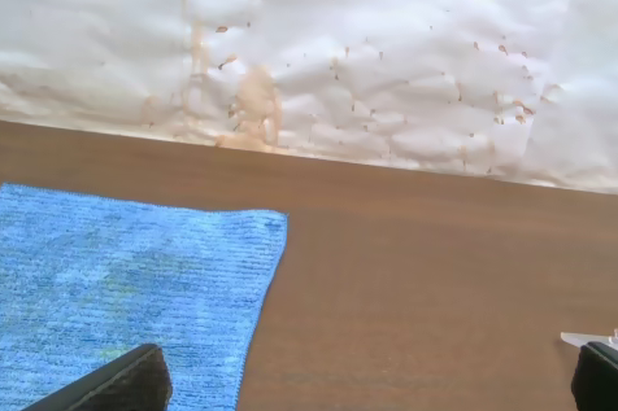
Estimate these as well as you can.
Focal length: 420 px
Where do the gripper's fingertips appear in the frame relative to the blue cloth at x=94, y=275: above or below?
The gripper's fingertips appear below the blue cloth at x=94, y=275 in the frame.

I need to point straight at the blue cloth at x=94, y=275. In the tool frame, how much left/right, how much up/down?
To center the blue cloth at x=94, y=275 on the tool axis, the gripper moves 23.0 cm to the left and 12.2 cm down.

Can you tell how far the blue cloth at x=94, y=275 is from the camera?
The blue cloth at x=94, y=275 appears at a camera distance of 33.9 cm.

